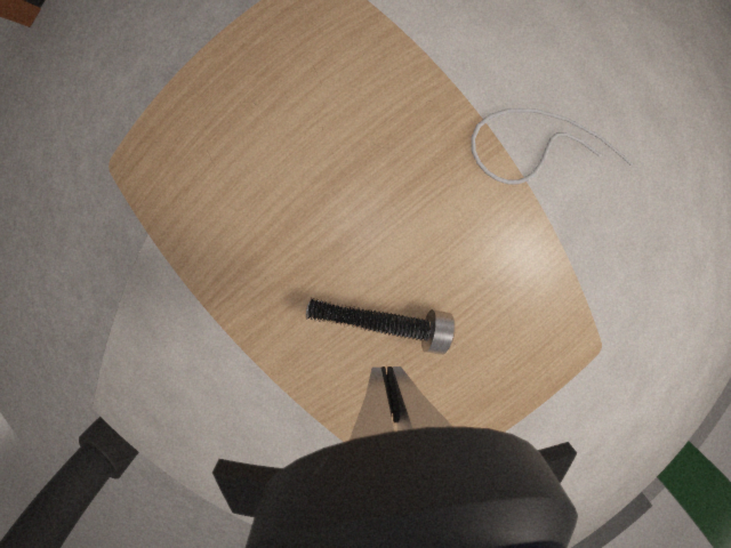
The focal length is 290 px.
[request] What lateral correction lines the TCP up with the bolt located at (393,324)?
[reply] 11 mm right
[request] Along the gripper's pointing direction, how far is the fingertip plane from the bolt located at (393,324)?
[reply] Approximately 74 mm
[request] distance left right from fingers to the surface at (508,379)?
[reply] 120 mm right
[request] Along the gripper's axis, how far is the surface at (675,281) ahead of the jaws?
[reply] Approximately 92 mm
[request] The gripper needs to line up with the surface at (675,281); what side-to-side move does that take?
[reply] 361 mm right
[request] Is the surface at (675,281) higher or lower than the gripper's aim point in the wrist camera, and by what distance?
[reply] 12 mm up
